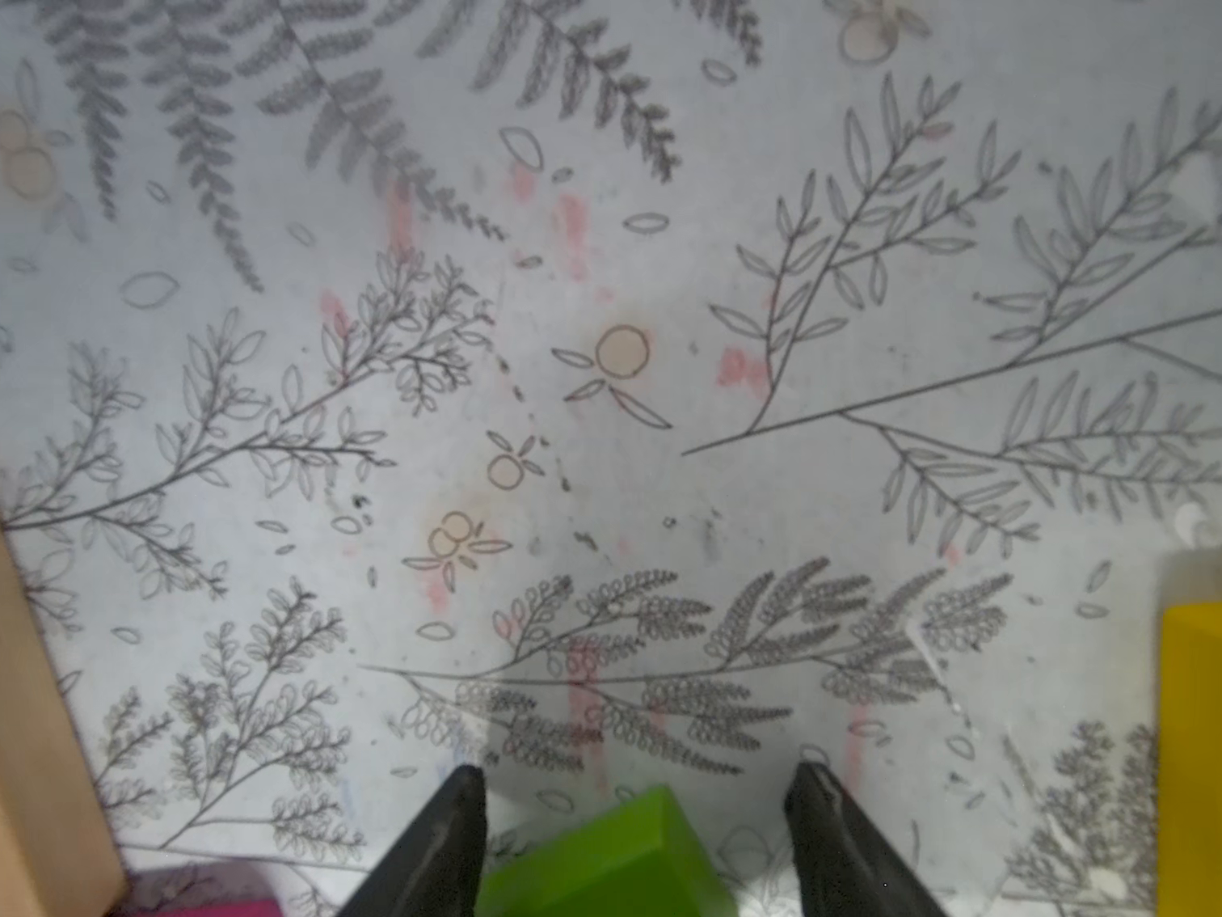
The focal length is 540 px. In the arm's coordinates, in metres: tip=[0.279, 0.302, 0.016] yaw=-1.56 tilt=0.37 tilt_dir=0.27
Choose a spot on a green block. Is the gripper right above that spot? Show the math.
Green block: pixel (610, 881)
Where the gripper would land: (641, 795)
Gap right in the picture ~ -0.004 m
Gap up in the picture ~ -0.008 m
Picture right, in the arm's axes = (cos(yaw), sin(yaw)) = (cos(-1.56), sin(-1.56)) = (0.011, -1.000)
Picture up, in the arm's axes = (-sin(yaw), cos(yaw)) = (1.000, 0.011)
Move = gap right * picture right + gap up * picture up = -0.004 * (0.011, -1.000) + (-0.008) * (1.000, 0.011) = (-0.008, 0.004) m
New position = tip + move = (0.279, 0.302) + (-0.008, 0.004) = (0.271, 0.306) m
Length of the move = sqrt((-0.008)**2 + 0.004**2) = 0.009 m
Lined up (within 0.02 m)? 0.009 < 0.02, so yes
